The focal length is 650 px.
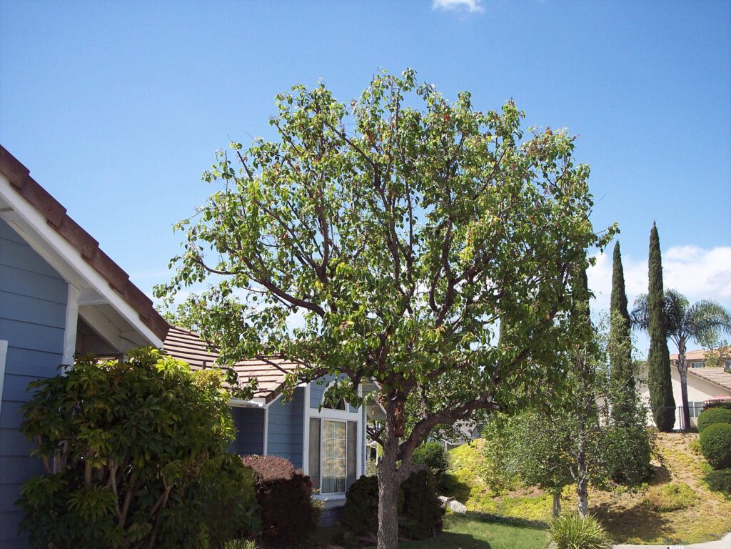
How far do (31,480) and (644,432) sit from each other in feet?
69.5

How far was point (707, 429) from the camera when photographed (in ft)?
92.3

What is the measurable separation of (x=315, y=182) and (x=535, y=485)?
15.5 metres

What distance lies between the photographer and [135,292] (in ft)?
22.3

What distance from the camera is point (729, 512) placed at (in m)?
23.2

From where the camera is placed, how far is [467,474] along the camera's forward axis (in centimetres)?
3055

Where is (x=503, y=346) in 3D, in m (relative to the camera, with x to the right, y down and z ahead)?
(2.24, 1.16, 10.47)

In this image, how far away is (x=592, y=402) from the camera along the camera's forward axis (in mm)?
21375

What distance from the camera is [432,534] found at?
18031 mm

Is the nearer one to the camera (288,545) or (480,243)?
(480,243)

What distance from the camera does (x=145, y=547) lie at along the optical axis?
6.28 metres

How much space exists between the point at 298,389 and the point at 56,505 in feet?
36.1

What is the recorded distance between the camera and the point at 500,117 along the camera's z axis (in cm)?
1202

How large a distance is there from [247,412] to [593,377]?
10994mm

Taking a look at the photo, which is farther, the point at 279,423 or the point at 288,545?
the point at 279,423

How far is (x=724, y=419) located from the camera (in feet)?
94.5

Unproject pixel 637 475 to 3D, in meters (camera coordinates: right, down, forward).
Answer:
(9.36, 6.90, 22.20)

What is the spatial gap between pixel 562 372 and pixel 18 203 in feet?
31.0

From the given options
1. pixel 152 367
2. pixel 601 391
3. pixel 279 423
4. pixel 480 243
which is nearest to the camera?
pixel 152 367

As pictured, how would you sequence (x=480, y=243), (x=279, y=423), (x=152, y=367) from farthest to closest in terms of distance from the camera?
(x=279, y=423) > (x=480, y=243) > (x=152, y=367)

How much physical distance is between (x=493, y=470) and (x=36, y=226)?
2275cm

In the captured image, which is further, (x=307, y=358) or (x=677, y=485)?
(x=677, y=485)

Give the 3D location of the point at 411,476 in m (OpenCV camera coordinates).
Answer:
(1.32, 5.77, 18.50)
